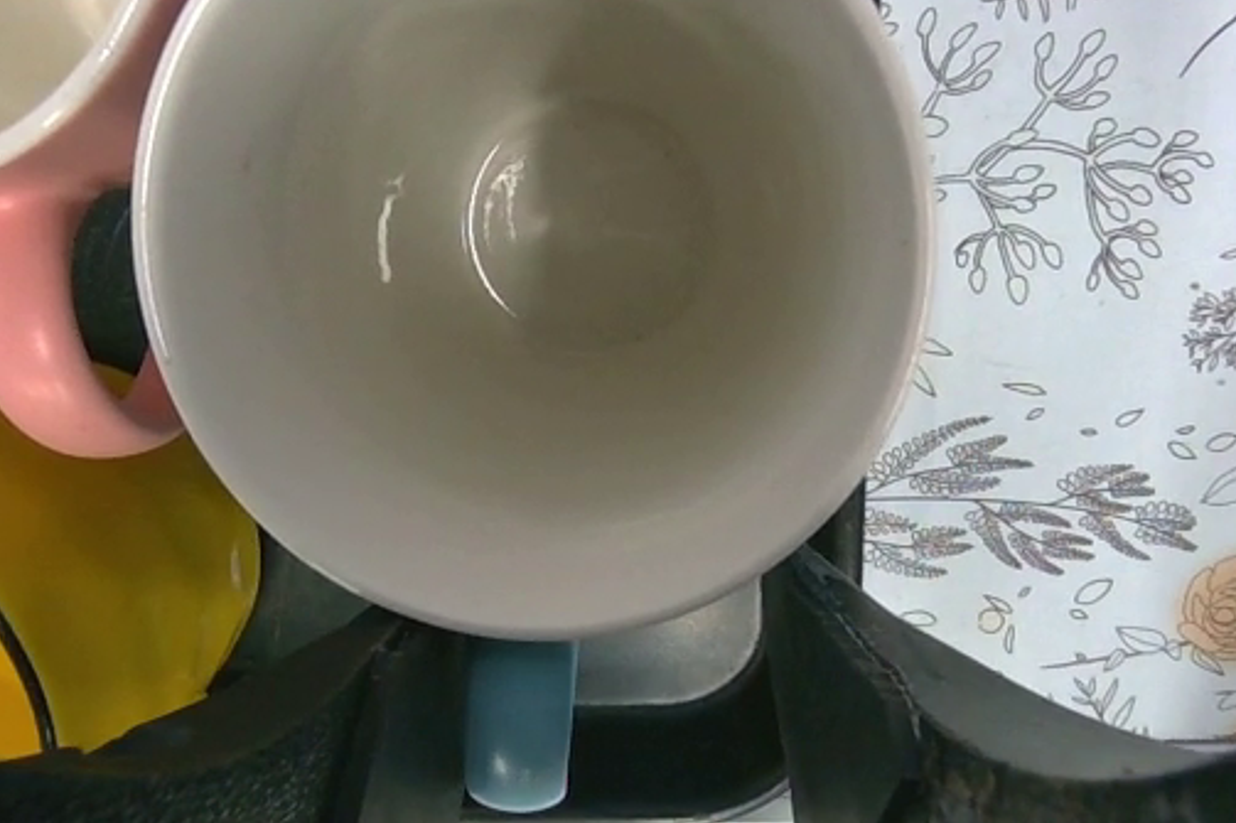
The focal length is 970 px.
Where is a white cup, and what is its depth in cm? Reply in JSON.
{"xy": [534, 183], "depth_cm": 14.8}
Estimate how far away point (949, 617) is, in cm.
21.8
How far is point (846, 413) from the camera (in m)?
0.104
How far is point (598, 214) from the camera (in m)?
0.151
